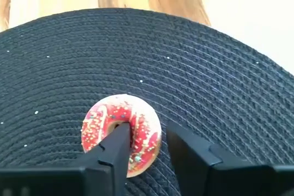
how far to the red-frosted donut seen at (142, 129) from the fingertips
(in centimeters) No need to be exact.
1 cm
